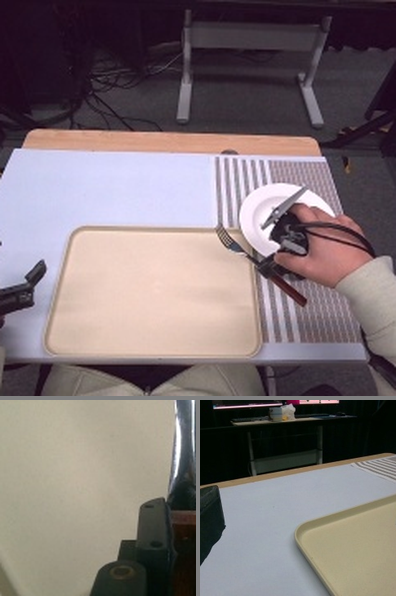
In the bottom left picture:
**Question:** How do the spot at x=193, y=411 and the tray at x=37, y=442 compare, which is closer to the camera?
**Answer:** The spot at x=193, y=411

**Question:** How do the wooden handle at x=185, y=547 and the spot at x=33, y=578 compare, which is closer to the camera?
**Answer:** The wooden handle at x=185, y=547

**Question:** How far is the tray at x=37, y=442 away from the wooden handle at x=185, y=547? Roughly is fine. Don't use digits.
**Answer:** Seventeen centimetres

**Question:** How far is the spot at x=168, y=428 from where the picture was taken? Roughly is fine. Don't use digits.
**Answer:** Twenty centimetres

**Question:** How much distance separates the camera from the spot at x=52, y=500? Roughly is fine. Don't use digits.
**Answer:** Twenty-two centimetres

